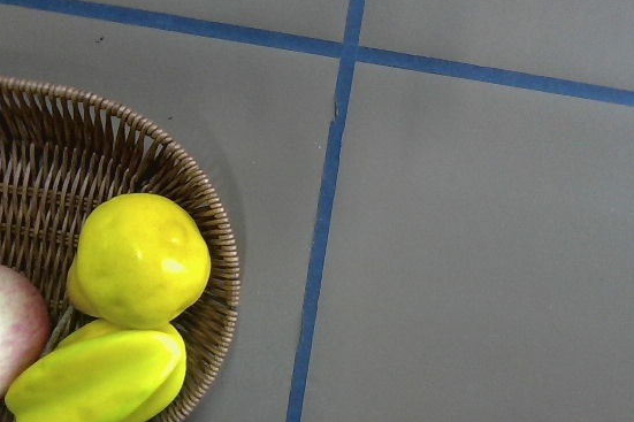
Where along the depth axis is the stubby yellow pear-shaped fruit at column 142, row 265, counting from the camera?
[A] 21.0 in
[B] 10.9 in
[B]
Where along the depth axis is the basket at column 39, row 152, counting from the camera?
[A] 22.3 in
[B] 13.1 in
[B]
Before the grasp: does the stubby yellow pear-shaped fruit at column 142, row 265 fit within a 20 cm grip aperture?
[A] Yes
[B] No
[A]
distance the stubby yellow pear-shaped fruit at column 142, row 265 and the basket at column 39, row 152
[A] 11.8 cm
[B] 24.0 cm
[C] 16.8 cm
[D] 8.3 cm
[A]
